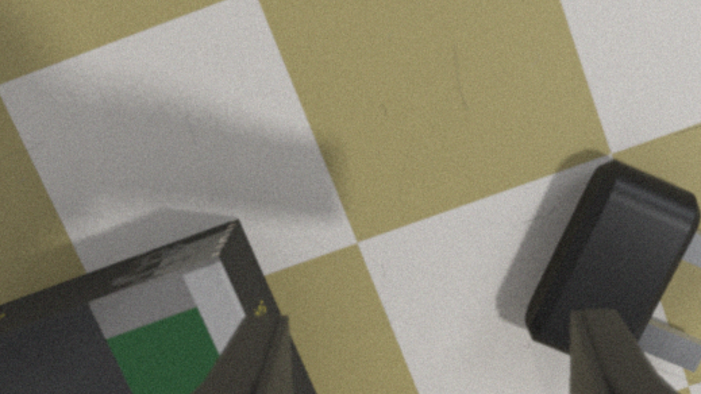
Query: Distance from the jaw tips to the box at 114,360 along the approach axis (centimeters)?
Result: Estimated 5.3cm.
Query: Tell me whether the jaws would still fall short of the plug once pushed 3.5cm along their axis.
Result: yes
Query: Is the plug further left than the gripper is?
Result: no
Query: gripper to the box: go left or go right?
Result: Looks like left.
Query: Along the approach direction, how far must the gripper still advance to reach the surface at 586,24 (centimeters)?
Result: Approximately 7.8cm.
Query: how far the surface at 38,132 from gripper fingers
Give it in centimeters.
Result: About 11.5cm from the surface at 38,132.
Query: Lining up with the surface at 586,24 — what's the left/right and up/down move for the gripper (centimeters)?
Result: Approximately 3.3cm to the right and 4.0cm up.
